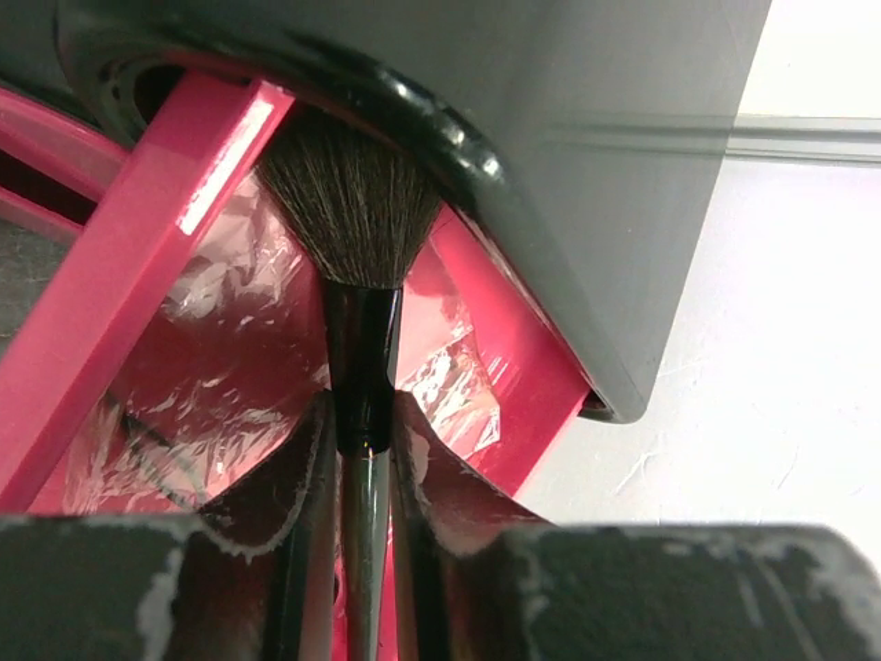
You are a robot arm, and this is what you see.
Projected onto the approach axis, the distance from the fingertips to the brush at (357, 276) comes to 0.5 cm.
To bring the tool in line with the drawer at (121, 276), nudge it left.
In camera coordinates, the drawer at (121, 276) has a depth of 7.2 cm.
